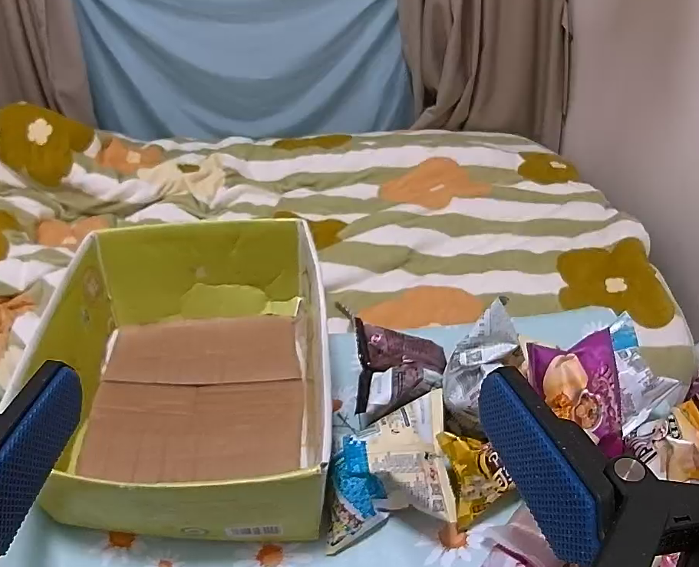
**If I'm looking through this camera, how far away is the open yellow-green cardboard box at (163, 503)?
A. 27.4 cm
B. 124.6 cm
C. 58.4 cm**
A

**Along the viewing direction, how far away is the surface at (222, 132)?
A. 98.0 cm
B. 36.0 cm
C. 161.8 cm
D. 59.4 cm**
C

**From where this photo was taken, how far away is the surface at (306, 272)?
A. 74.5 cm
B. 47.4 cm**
B

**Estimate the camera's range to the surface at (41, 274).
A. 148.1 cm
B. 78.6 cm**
B

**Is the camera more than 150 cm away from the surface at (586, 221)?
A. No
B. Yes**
A

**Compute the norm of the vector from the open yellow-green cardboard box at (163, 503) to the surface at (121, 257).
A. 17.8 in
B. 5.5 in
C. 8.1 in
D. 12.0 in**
D

